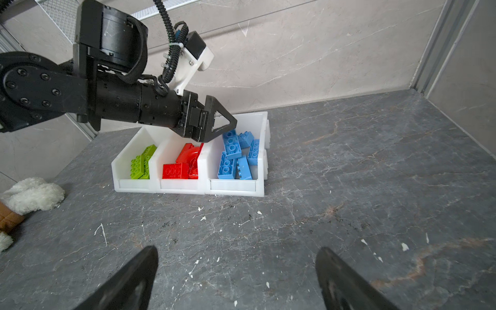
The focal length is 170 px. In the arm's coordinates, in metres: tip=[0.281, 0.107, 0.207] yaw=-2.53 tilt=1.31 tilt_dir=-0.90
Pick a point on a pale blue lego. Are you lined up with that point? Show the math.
Pale blue lego: pixel (254, 147)
Spot straight below the gripper: below the picture
Offset right in the picture ≈ 0.005 m
Offset up in the picture ≈ 0.276 m
Picture right, in the arm's axes = (cos(yaw), sin(yaw)) = (cos(-2.53), sin(-2.53)) = (-0.819, -0.574)
Picture up, in the arm's axes = (-sin(yaw), cos(yaw)) = (0.574, -0.819)
Move = offset right × picture right + offset up × picture up = 0.005 × (-0.819, -0.574) + 0.276 × (0.574, -0.819) = (0.154, -0.229) m
Target = tip + move = (0.281, 0.107) + (0.154, -0.229) = (0.435, -0.122) m
Length of the move = √(0.154² + (-0.229)²) = 0.276 m
Lined up (within 0.02 m)? 0.276 ≥ 0.02, so no
